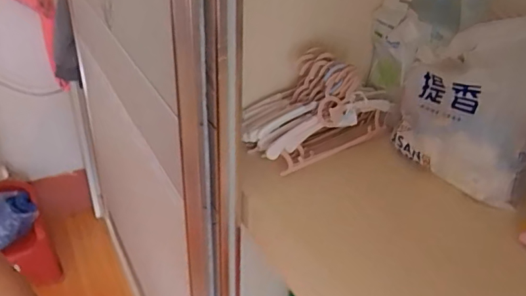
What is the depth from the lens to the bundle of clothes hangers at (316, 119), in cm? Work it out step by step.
Edges: (261, 156), (355, 68)
Actual size parallel to the image plane ≈ 23.0 cm
Apparent size = √((355 − 261)² + (156 − 68)²) = 129 px
Focal length ≈ 470 px
Depth = focal length × actual size / apparent size = 470 × 23.0 / 129 = 83.8 cm
